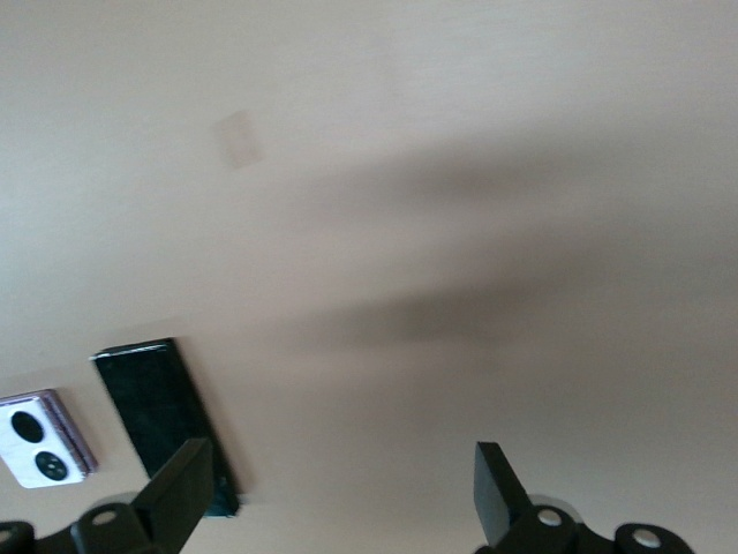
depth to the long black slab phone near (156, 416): 34.1 cm.
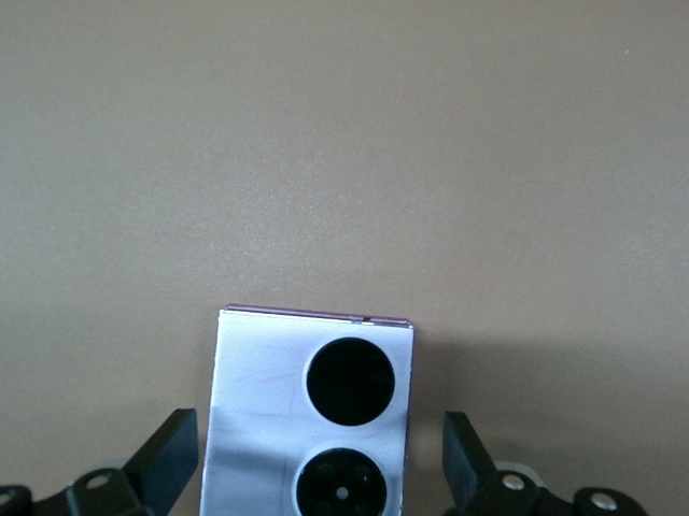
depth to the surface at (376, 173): 17.2 cm.
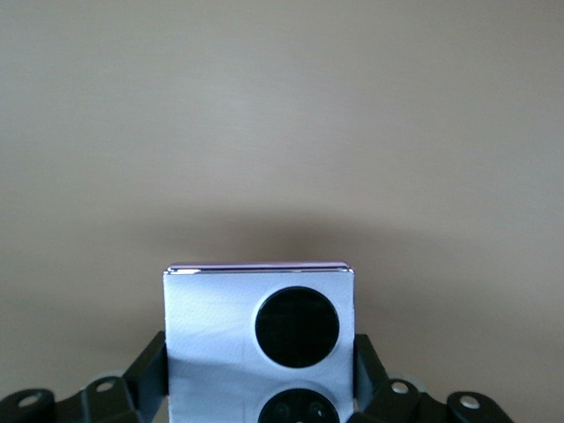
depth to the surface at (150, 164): 22.5 cm.
